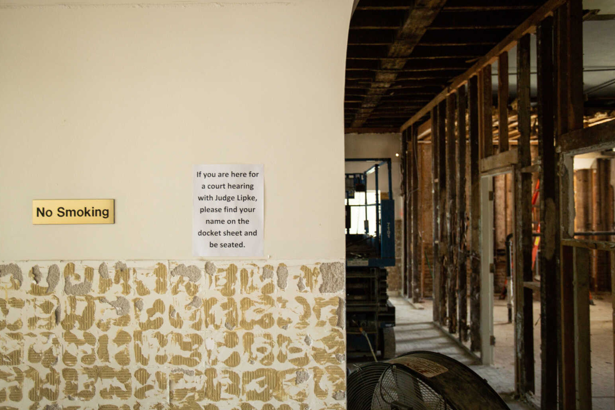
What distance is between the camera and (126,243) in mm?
1775

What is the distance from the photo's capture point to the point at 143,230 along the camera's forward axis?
5.82 feet

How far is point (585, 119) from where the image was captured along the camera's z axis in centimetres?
695

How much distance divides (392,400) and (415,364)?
0.22 metres

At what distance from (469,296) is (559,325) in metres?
3.00

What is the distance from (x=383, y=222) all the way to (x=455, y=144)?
164 centimetres

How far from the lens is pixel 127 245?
1.77 meters

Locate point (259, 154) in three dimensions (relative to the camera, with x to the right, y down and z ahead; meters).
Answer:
(-0.19, -0.20, 1.76)

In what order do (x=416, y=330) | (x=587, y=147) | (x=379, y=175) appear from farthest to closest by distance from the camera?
(x=379, y=175) → (x=416, y=330) → (x=587, y=147)

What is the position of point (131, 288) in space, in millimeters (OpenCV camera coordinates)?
(-703, 336, 1772)

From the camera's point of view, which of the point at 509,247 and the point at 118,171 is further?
the point at 509,247

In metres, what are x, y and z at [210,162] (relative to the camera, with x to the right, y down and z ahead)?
(-0.39, -0.17, 1.76)

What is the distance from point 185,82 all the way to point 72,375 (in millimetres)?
1265

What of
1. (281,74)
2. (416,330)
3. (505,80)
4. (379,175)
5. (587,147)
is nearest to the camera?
(281,74)

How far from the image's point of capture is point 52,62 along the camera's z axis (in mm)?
1776

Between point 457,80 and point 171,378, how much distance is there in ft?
17.1

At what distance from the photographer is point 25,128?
1.78m

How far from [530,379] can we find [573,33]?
9.74 ft

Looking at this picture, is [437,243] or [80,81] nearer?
[80,81]

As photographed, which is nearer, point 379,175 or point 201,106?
point 201,106

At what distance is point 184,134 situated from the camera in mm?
1762

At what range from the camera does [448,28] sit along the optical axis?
4.08 metres

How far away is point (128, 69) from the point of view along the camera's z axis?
5.80 feet
